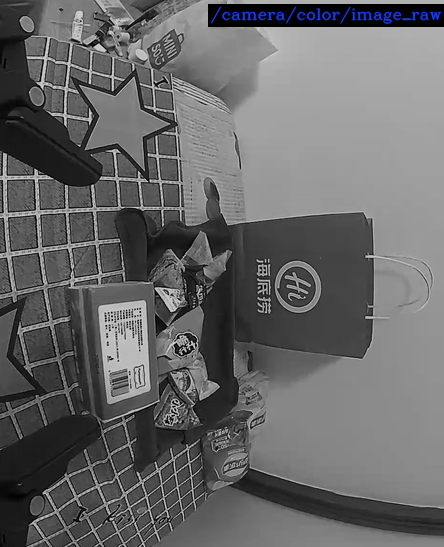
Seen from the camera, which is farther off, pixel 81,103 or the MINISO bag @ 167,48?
MINISO bag @ 167,48
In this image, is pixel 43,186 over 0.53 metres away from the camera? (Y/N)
N
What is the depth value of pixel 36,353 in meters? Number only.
0.270
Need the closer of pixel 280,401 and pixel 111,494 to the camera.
pixel 111,494
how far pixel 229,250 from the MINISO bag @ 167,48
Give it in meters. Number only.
0.469
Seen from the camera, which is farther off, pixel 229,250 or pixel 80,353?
pixel 229,250
